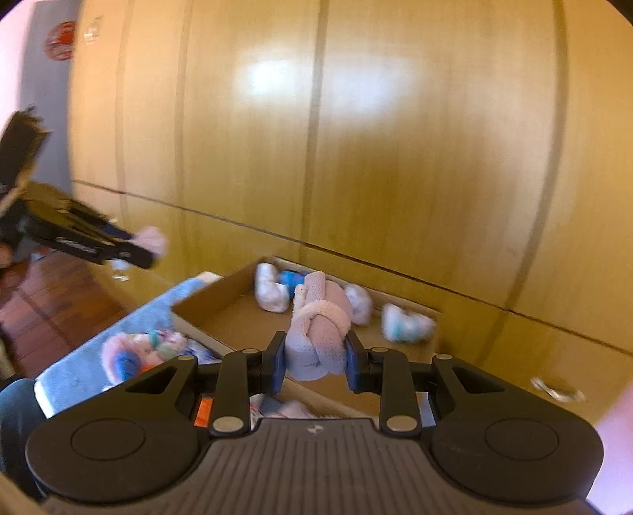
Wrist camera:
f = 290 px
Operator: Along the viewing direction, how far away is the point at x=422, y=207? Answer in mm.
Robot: Approximately 343mm.
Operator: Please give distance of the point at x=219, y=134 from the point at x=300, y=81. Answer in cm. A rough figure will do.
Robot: About 18cm.
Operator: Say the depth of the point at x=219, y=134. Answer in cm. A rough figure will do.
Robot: Close to 46cm.
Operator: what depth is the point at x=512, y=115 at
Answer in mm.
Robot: Approximately 243mm.
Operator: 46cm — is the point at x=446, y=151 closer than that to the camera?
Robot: Yep
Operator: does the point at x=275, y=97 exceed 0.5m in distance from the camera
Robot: Nope
